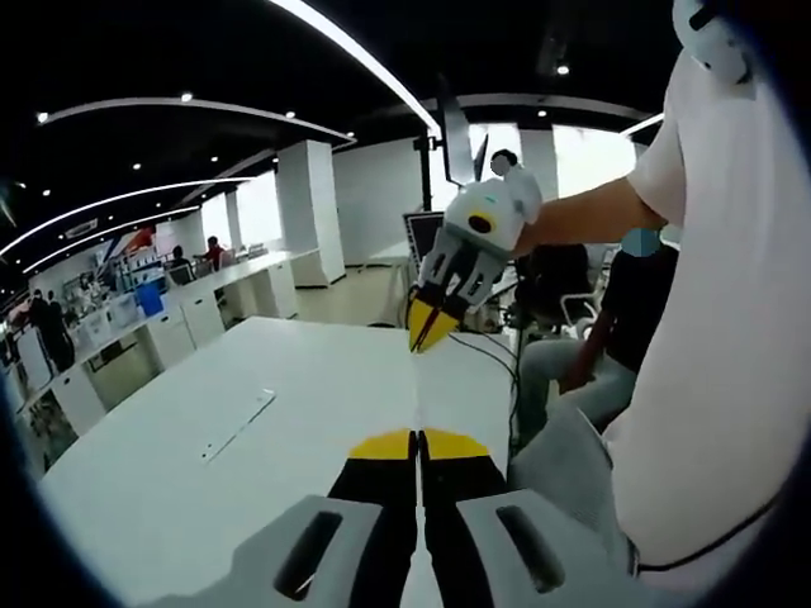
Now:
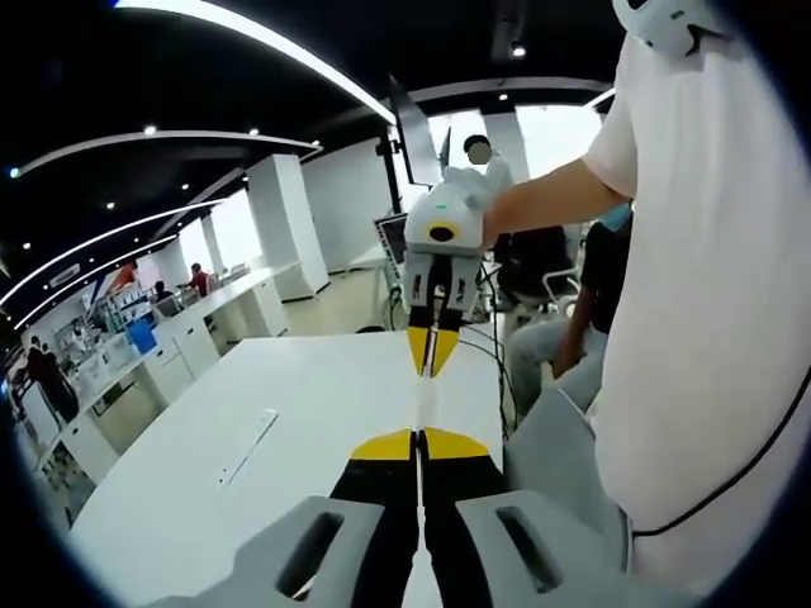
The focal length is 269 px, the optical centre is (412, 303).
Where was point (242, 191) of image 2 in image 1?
[271, 172]
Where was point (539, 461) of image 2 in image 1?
[546, 481]
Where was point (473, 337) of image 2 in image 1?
[487, 345]
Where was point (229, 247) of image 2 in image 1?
[250, 226]
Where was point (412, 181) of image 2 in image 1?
[448, 178]
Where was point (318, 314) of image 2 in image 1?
[330, 304]
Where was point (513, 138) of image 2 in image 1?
[547, 157]
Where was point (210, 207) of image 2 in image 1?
[237, 183]
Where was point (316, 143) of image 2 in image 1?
[350, 135]
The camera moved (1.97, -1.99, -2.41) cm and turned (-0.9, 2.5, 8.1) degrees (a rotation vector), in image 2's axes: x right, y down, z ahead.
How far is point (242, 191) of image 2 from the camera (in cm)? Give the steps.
Same point in image 1: (271, 172)
Lens distortion: too large to triangulate
Depth ≈ 435.1 cm
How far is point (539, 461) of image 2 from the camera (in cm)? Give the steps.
Same point in image 1: (546, 481)
Lens distortion: too large to triangulate
Depth ≈ 32.2 cm
